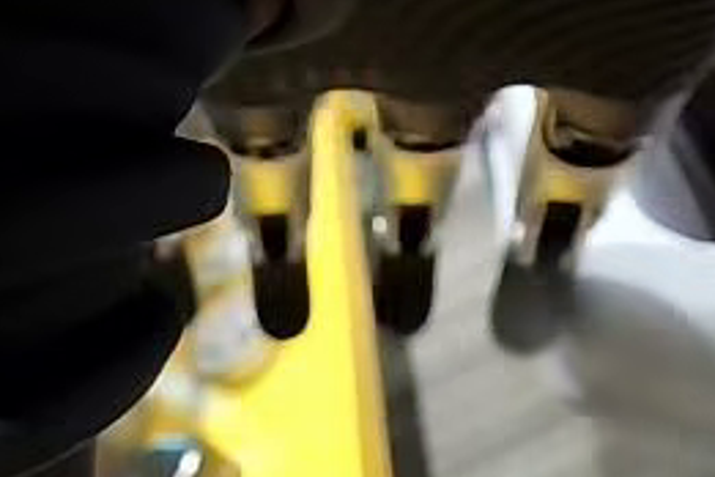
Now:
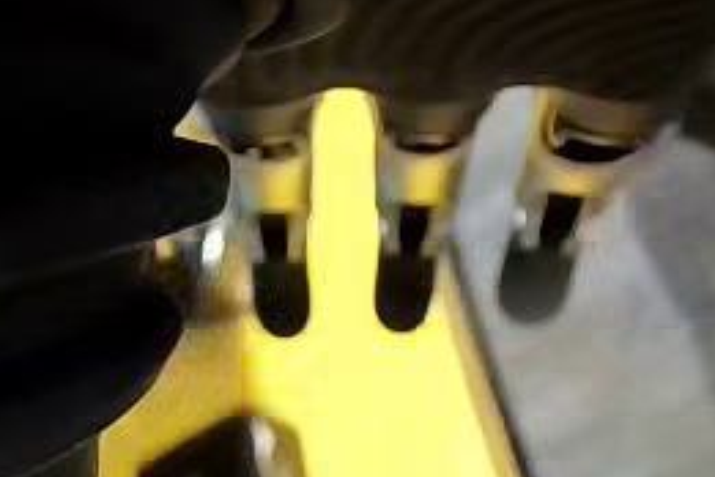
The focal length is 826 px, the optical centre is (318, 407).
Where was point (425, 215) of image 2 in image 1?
on the gripper
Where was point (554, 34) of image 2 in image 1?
on the gripper
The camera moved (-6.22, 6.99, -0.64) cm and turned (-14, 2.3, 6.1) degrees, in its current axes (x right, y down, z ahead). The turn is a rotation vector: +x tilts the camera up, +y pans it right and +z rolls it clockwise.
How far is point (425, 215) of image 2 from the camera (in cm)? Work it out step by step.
Match in image 1: it moves with the camera, so can't triangulate
Estimated depth ≈ 14.0 cm
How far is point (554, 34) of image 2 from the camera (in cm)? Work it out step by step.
Match in image 1: it moves with the camera, so can't triangulate
Estimated depth ≈ 7.5 cm
